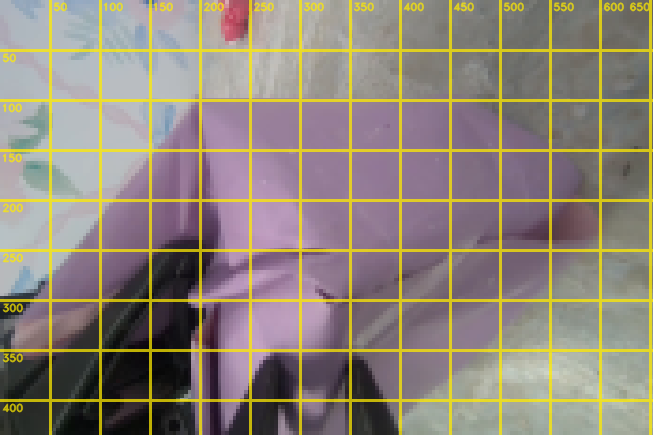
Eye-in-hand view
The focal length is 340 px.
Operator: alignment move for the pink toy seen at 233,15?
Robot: left 0.093m, up 0.078m
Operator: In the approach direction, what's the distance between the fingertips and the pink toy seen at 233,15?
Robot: 0.399m
